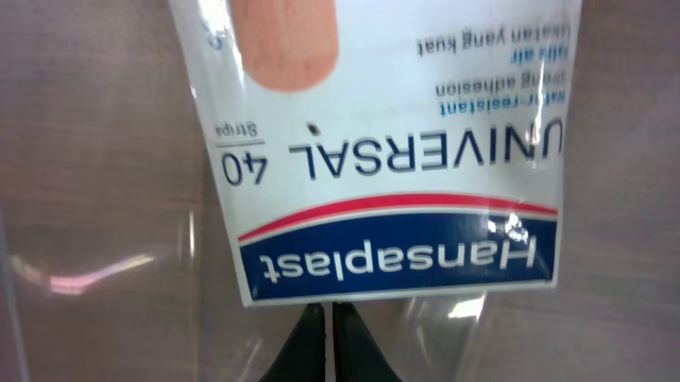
What depth does the camera see pixel (606, 265) at?
a) 7 cm
b) 4 cm
c) 13 cm
d) 3 cm
=> c) 13 cm
Which one's nearer, pixel (546, 172) or pixel (45, 158)?
a) pixel (45, 158)
b) pixel (546, 172)
=> b) pixel (546, 172)
Range to pixel (80, 201)?
a) 23 cm
b) 13 cm
c) 43 cm
d) 7 cm
=> b) 13 cm
Estimate depth: pixel (336, 45).
a) 4 cm
b) 2 cm
c) 7 cm
=> c) 7 cm
Find the depth of pixel (301, 108).
a) 4 cm
b) 7 cm
c) 2 cm
d) 3 cm
=> b) 7 cm
How far from the camera would you say pixel (296, 219) is?
a) 34 cm
b) 71 cm
c) 16 cm
d) 7 cm
=> d) 7 cm
